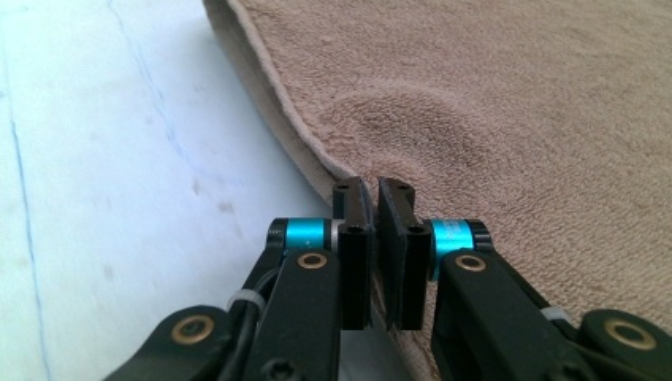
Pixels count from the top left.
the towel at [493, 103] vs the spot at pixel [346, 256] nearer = spot at pixel [346, 256]
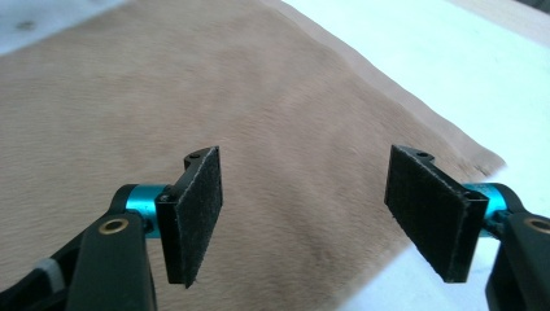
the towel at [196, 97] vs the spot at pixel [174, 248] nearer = spot at pixel [174, 248]
